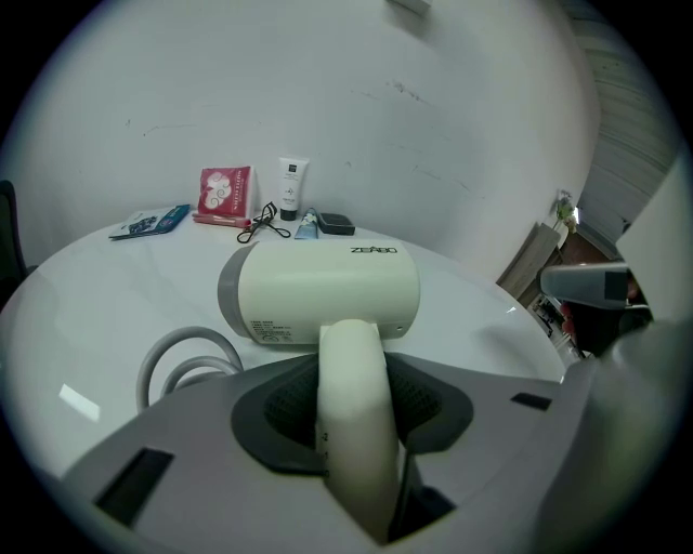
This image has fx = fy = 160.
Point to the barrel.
(x=325, y=294)

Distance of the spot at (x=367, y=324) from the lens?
0.095 m

